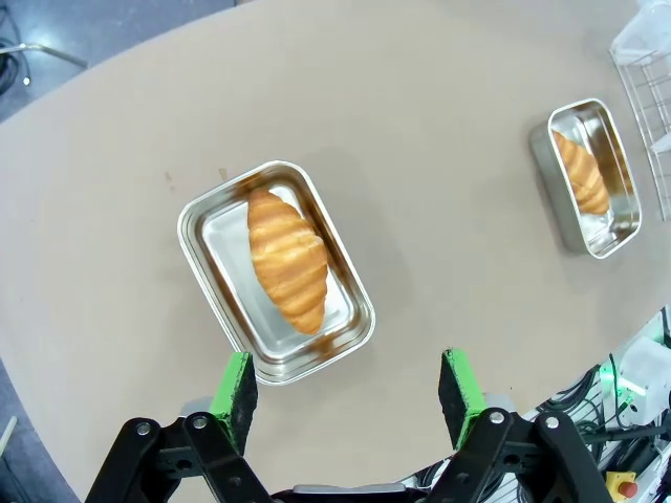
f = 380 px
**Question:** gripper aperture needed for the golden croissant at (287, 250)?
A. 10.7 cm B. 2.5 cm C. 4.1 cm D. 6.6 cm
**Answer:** D

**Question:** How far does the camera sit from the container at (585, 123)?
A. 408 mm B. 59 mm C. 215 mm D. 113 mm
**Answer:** A

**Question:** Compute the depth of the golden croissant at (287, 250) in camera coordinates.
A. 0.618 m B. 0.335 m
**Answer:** B

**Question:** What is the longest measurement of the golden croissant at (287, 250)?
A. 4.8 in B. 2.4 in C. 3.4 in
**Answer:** A

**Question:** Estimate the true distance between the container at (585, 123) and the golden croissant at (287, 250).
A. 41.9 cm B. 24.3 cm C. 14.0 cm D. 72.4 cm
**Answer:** A

